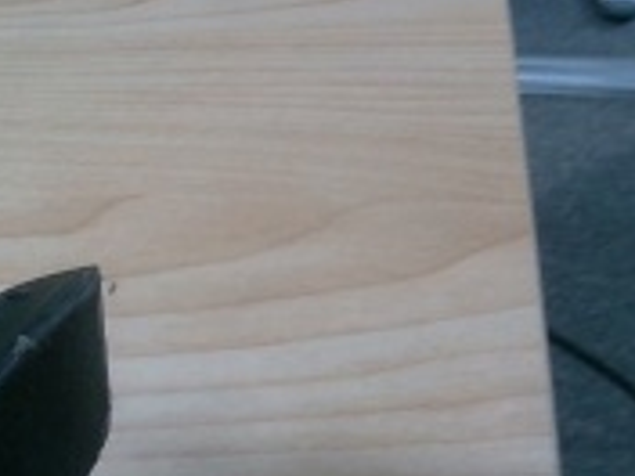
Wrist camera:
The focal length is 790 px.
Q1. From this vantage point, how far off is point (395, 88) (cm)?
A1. 21.2

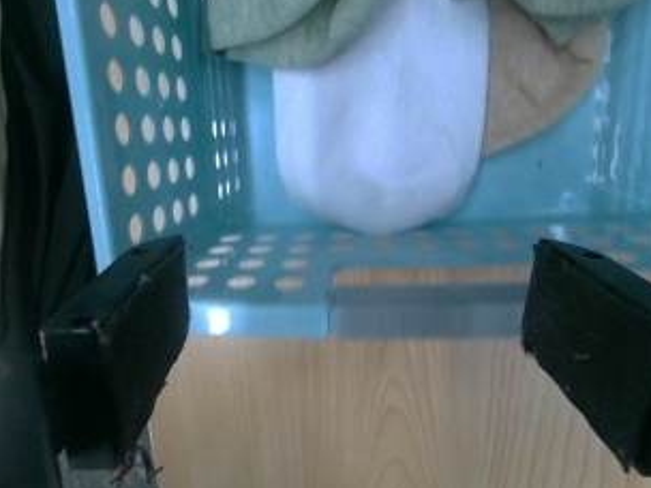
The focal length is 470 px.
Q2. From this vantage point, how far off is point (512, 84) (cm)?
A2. 18.1

